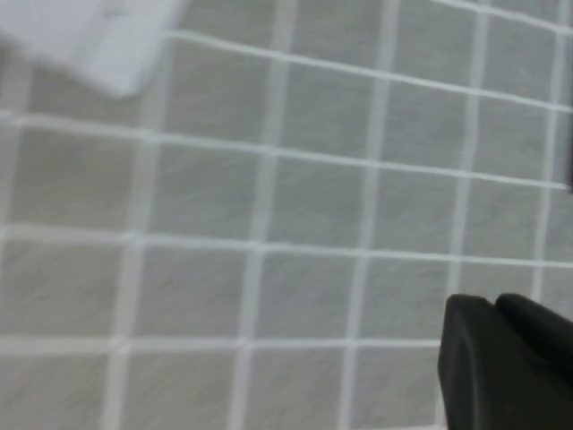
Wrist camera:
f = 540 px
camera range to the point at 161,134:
21.2 cm
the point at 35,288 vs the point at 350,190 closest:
the point at 35,288
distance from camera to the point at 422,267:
25.4 cm
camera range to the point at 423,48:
25.2 cm
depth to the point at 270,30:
22.7 cm
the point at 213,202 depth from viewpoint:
22.1 cm
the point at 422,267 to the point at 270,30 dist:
12.6 cm
